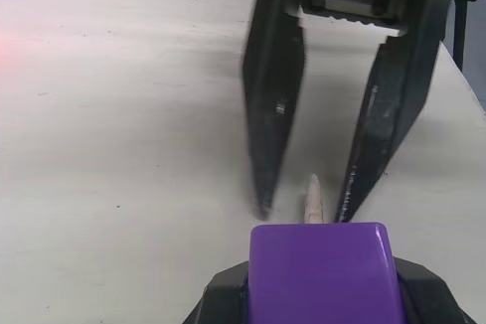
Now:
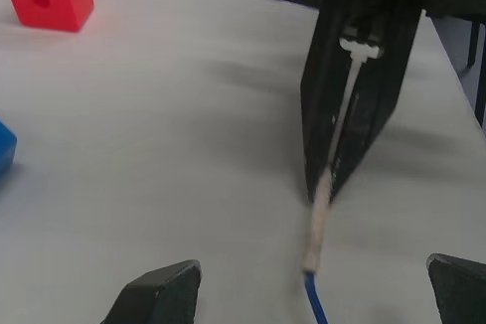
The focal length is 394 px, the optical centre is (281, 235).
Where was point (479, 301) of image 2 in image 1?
on the gripper
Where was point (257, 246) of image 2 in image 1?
out of view
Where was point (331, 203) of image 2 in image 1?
moved
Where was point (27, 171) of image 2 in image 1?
out of view
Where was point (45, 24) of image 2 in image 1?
out of view
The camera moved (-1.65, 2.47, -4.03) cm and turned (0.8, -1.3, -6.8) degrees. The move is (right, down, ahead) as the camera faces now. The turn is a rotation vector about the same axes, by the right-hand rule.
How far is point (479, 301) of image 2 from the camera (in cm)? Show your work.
Same point in image 1: it moves with the camera, so can't triangulate
Depth ≈ 7.7 cm
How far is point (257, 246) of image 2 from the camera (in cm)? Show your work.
Same point in image 1: out of view, so can't triangulate
Depth ≈ 13.7 cm
